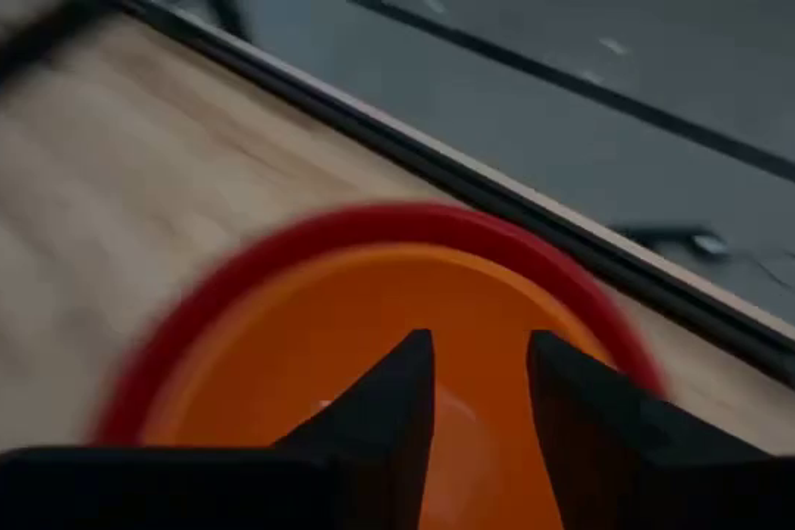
To grasp the orange bowl at 308,330, the jaws have to slide left.
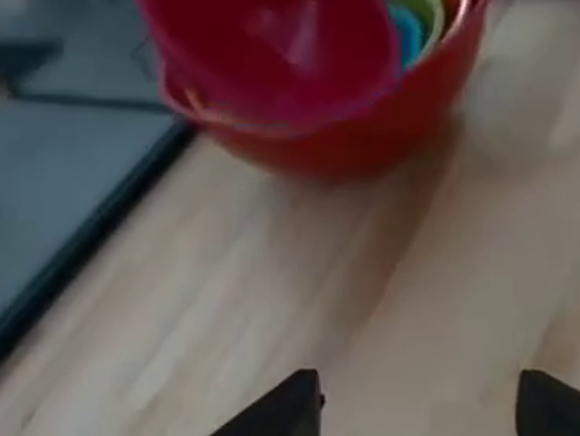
To grasp the red bowl at 348,149, the jaws have to slide left.
